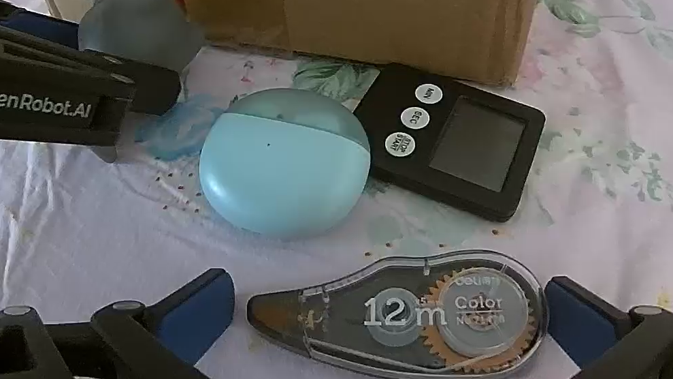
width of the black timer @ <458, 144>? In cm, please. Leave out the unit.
7
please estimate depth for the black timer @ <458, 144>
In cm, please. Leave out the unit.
18
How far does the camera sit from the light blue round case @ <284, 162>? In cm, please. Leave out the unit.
15
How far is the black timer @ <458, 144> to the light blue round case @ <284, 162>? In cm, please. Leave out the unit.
6
